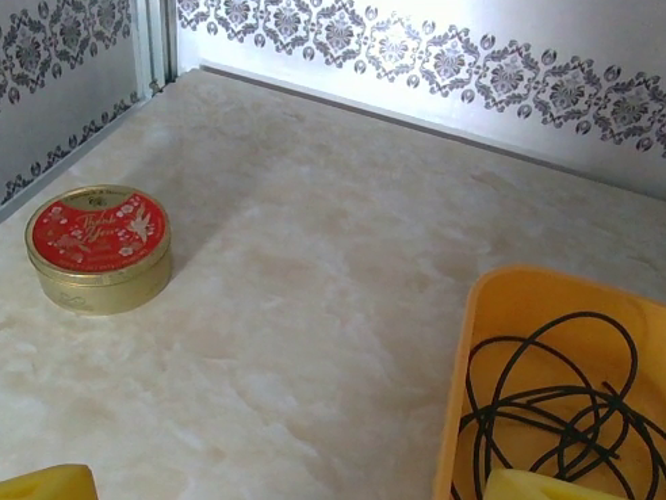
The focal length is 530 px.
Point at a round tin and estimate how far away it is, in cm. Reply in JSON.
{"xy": [98, 241], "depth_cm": 36.1}
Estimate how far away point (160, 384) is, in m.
0.336
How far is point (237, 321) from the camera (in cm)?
37.6
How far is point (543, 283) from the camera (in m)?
0.346
